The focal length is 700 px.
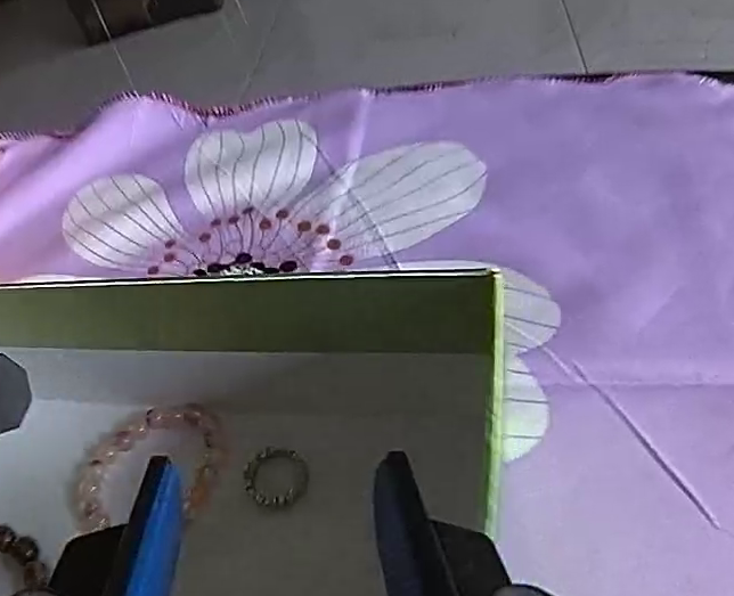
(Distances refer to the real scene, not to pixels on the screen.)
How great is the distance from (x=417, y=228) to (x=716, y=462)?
0.156 meters

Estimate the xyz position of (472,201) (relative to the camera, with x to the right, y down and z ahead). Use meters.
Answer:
(0.047, -0.043, 0.307)

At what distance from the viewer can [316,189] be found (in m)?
0.331

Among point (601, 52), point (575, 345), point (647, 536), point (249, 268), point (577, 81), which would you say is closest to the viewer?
point (647, 536)

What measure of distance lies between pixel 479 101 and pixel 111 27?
1.490m

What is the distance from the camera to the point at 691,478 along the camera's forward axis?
0.674ft

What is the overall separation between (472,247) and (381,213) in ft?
0.151

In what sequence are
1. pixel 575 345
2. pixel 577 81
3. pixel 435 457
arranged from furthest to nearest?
1. pixel 577 81
2. pixel 575 345
3. pixel 435 457

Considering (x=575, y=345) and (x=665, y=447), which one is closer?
(x=665, y=447)

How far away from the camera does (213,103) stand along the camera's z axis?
127.2 centimetres

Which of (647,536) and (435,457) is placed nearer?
(647,536)

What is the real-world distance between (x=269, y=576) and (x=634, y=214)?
20.3 cm

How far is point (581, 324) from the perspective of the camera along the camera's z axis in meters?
0.253

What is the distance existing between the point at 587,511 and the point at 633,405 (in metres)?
0.042

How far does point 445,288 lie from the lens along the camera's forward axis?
184 millimetres

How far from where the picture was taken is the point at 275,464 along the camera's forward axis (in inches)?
9.15

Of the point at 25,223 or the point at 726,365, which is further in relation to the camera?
the point at 25,223

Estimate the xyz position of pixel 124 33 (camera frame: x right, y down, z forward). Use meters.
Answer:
(-0.585, -0.657, 1.573)

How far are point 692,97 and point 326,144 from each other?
19.4cm

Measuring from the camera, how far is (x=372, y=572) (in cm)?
20.3

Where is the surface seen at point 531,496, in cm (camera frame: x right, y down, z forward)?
(5.3, 6.3, 21.4)

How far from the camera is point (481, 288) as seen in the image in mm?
180

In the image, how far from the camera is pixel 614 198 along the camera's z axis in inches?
11.49
